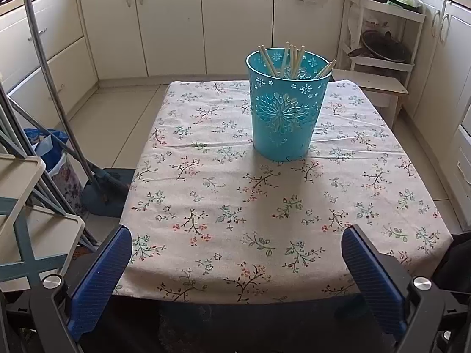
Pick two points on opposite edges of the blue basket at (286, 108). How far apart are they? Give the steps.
Actual size ≈ 10.6 cm
Edge pixels: (251, 106), (320, 106)
Size in the image = 320 − 251 = 69 px
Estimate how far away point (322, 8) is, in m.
1.148
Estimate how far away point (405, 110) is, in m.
1.203
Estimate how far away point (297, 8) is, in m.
1.167
